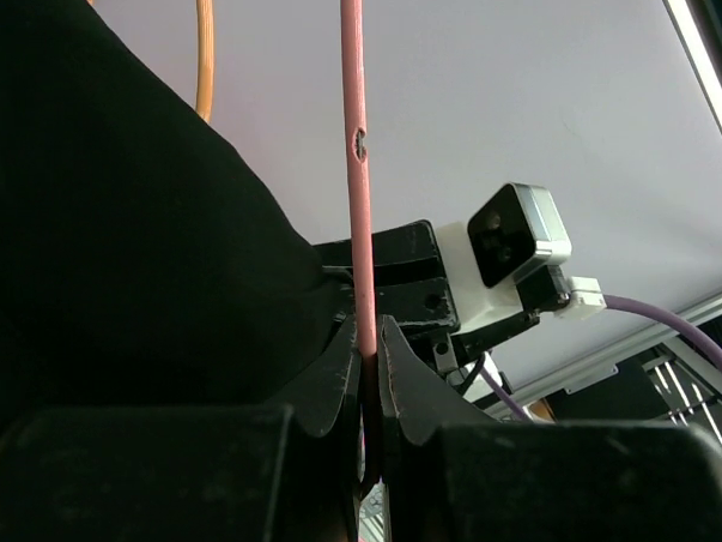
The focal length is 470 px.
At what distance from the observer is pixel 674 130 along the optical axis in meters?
0.742

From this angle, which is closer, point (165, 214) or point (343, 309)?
point (165, 214)

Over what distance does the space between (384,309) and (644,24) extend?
0.758 m

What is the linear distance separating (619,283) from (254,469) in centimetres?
92.7

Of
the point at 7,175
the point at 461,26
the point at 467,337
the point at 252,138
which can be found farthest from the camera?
the point at 252,138

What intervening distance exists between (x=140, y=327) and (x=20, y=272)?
0.124 ft

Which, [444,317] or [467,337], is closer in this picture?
[444,317]

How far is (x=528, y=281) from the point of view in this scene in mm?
222

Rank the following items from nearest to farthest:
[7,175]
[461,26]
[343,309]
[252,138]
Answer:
[7,175] → [343,309] → [461,26] → [252,138]

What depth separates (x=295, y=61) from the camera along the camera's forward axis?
769 millimetres

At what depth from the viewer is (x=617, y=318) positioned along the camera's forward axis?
85.8 cm

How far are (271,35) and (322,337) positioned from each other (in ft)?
2.348

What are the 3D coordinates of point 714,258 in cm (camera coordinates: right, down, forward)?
(61.9, -2.2, 80.2)

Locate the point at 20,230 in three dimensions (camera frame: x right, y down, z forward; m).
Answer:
(-0.102, -0.012, 0.140)

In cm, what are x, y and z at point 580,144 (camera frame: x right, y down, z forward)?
(36.2, -20.8, 76.1)

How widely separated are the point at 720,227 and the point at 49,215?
0.960 metres

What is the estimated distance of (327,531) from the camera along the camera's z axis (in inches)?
2.47

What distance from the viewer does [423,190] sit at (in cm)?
80.6

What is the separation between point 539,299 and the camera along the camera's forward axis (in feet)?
0.711

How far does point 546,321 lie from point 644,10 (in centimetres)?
53.0

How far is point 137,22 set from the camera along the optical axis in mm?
773

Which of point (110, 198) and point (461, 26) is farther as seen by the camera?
point (461, 26)

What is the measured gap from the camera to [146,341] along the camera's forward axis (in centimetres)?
15.3
